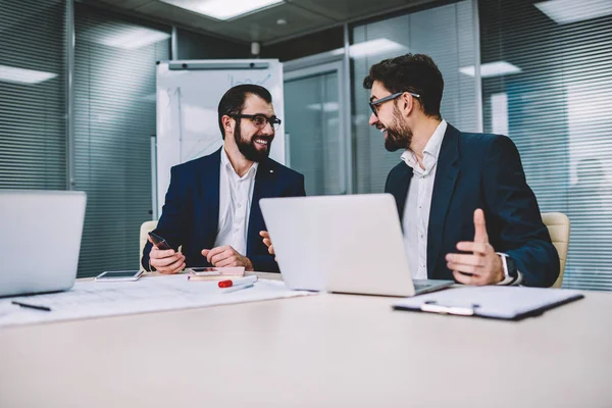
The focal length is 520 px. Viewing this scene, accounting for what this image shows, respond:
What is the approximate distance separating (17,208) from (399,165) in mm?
1388

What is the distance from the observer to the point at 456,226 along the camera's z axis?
173 centimetres

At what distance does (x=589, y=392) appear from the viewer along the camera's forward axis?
50 centimetres

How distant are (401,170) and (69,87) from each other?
328 cm

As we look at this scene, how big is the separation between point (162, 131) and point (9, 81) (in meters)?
1.18

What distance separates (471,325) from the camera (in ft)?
2.66

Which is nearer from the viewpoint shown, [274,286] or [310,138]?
[274,286]

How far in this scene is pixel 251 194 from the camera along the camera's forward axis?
2.48 metres

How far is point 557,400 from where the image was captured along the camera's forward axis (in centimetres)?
48

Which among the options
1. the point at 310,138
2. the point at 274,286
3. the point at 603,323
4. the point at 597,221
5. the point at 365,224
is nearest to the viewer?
the point at 603,323

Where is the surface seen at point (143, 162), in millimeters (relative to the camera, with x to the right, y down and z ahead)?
(-1482, -376, 4730)

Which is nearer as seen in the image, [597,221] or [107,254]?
[597,221]

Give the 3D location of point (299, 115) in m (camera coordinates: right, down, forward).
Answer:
(-0.07, -0.90, 5.32)

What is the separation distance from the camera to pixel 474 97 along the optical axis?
13.8 feet

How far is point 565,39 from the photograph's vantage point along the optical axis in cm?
382

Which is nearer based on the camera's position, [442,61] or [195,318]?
[195,318]

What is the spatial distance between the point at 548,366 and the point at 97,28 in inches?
185

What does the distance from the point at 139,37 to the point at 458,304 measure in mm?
4535

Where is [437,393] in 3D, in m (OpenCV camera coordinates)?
(0.13, 0.19, 0.51)

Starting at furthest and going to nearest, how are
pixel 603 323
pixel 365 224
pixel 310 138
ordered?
pixel 310 138, pixel 365 224, pixel 603 323

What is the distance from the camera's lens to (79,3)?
434 cm

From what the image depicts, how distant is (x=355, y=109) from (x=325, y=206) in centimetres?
395

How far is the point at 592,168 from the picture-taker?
372cm
